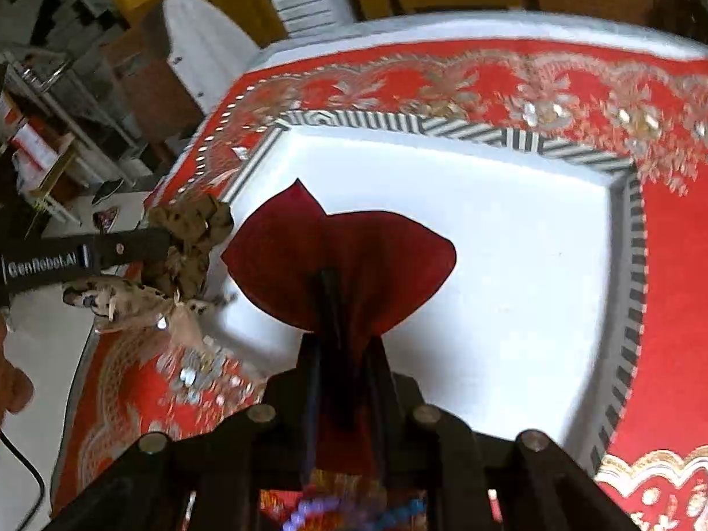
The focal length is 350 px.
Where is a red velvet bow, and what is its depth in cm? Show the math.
Position in the image: (389, 262)
Edges: (249, 217), (416, 309)
Span in the image = √((416 − 249)² + (309 − 217)²) = 191 px
Physical span ≈ 7.0 cm
Depth = focal length × physical span ÷ span in the image = 350 × 7.0 ÷ 191 = 12.8 cm
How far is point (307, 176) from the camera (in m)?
0.326
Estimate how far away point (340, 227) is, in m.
0.126
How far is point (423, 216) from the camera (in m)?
0.261
